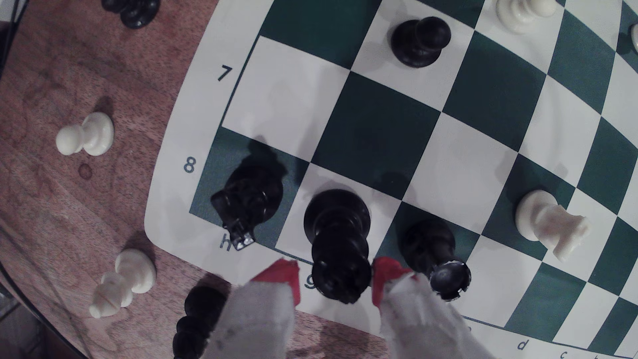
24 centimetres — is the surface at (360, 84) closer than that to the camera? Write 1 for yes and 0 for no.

1

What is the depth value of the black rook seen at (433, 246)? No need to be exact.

14 centimetres

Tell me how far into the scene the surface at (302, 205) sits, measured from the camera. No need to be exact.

15 centimetres

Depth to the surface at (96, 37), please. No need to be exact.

14 centimetres

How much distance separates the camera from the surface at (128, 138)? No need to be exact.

15 centimetres

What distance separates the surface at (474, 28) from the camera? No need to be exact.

14 centimetres

